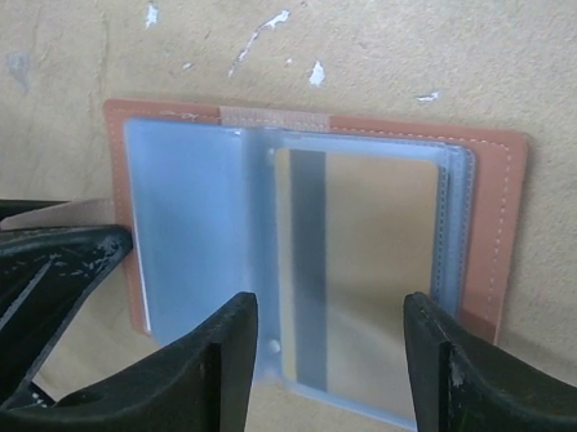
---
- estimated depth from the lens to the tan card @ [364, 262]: 0.164 m
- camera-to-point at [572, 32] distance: 0.122 m
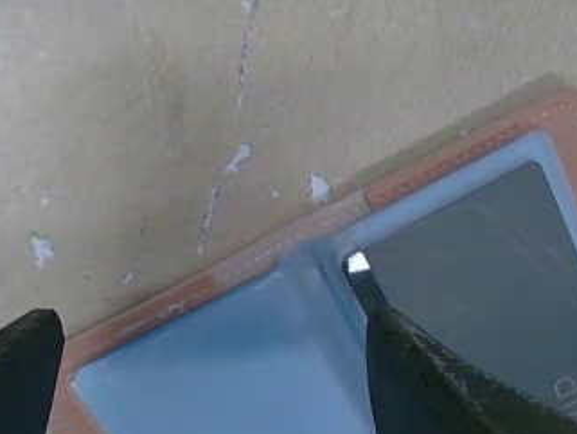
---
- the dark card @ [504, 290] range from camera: 0.180 m
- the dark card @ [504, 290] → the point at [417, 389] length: 0.082 m
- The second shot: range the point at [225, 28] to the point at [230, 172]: 0.035 m
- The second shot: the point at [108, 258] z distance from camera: 0.175 m
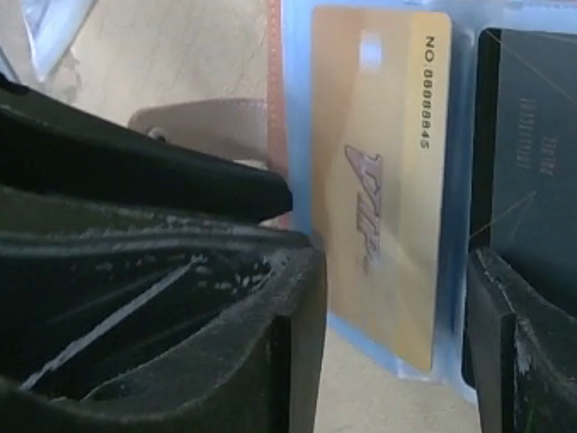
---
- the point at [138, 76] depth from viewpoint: 0.305 m
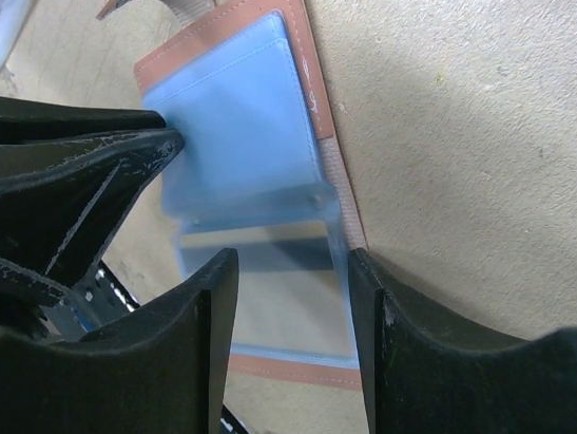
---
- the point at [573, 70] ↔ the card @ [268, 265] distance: 0.126 m
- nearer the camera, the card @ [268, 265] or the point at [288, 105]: The point at [288, 105]
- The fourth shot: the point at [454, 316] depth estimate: 0.085 m
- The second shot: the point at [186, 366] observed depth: 0.178 m
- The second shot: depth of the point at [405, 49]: 0.169 m
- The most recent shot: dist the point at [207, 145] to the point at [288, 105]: 0.048 m
